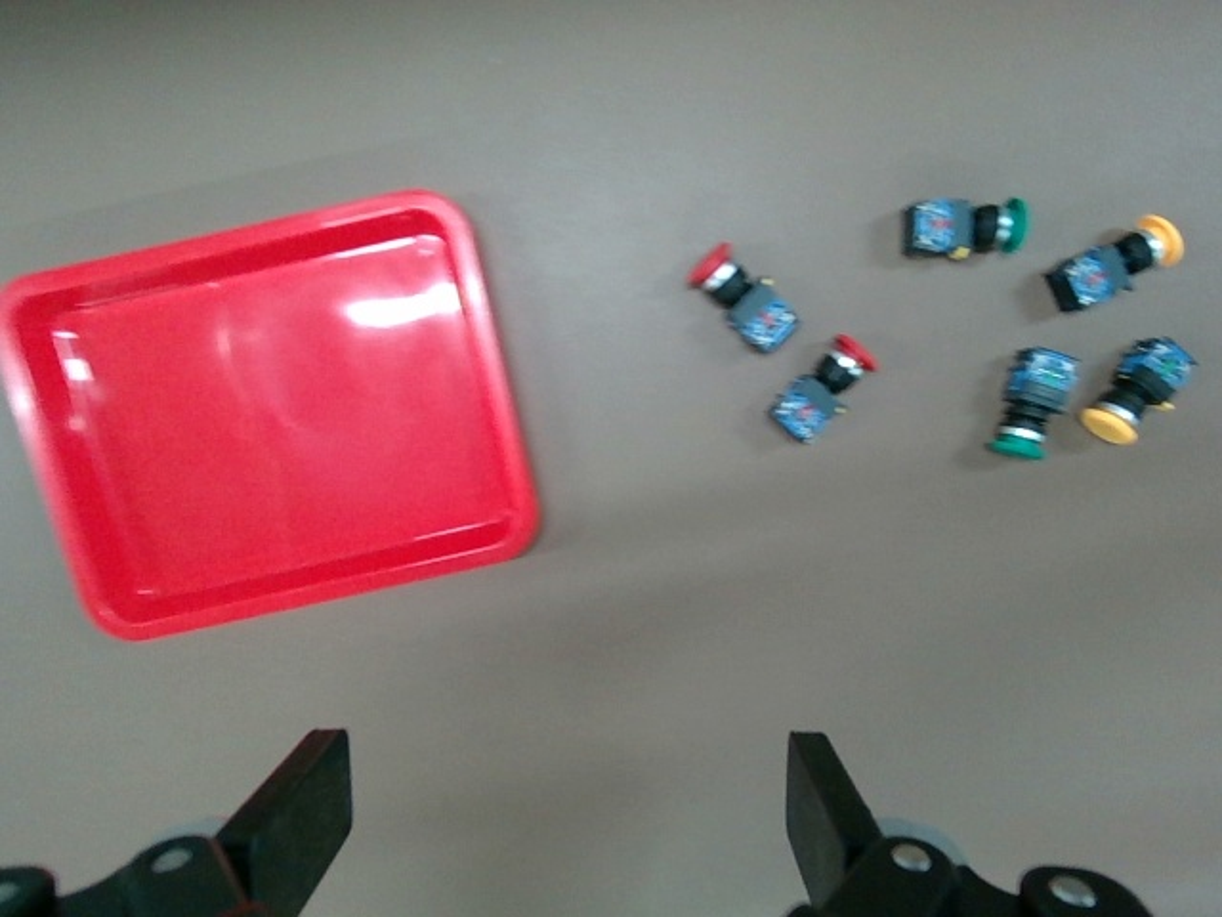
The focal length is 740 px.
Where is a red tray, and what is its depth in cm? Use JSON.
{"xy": [264, 411], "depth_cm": 54.0}
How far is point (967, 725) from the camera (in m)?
0.59
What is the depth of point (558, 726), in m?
0.58
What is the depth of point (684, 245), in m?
0.54
